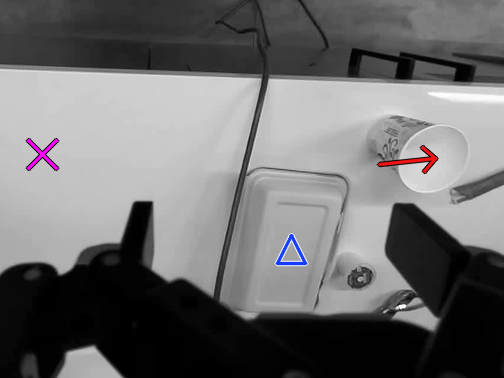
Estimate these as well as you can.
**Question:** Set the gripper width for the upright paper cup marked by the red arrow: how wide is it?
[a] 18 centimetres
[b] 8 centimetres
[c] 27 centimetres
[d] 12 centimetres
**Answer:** b

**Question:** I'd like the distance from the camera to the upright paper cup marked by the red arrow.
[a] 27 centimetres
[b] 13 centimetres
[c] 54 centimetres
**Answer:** c

